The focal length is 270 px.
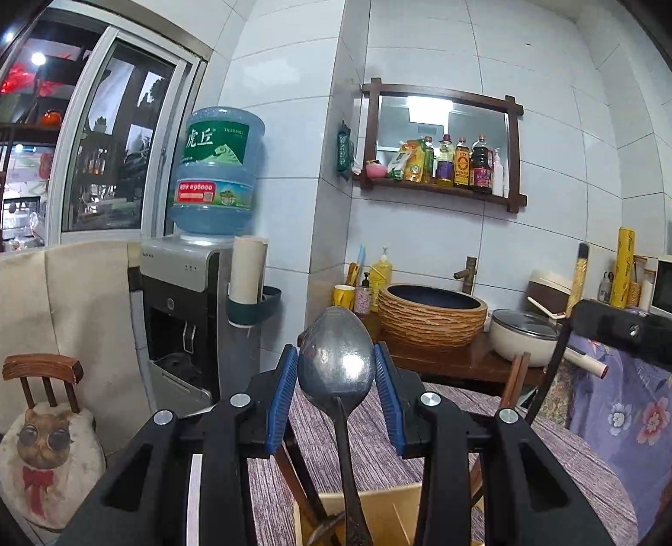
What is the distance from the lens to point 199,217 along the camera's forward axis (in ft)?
2.146

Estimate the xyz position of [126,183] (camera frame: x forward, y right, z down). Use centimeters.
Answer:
(63.9, -69.0, -30.3)

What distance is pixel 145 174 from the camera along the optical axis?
69.4cm

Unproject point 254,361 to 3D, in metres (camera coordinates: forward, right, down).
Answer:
(0.867, -0.287, 0.311)

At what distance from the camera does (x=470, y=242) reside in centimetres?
102.3

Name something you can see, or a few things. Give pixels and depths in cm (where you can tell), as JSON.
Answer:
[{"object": "cream utensil caddy", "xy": [378, 510]}, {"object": "metal spoon", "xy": [336, 364], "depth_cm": 11.4}]

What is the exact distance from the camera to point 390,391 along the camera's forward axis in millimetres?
85

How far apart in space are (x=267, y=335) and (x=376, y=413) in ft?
1.819

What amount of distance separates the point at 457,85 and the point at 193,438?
143.6 centimetres

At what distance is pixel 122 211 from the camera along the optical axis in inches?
25.12

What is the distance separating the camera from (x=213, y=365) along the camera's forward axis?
2.163 feet

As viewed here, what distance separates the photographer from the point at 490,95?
35.24 inches

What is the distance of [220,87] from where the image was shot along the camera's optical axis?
2.735ft

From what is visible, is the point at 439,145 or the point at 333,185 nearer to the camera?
the point at 333,185

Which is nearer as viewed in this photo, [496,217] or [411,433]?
[411,433]

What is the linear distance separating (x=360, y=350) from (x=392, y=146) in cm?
115.5

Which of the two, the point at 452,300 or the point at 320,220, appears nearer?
the point at 320,220

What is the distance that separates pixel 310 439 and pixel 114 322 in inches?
27.40
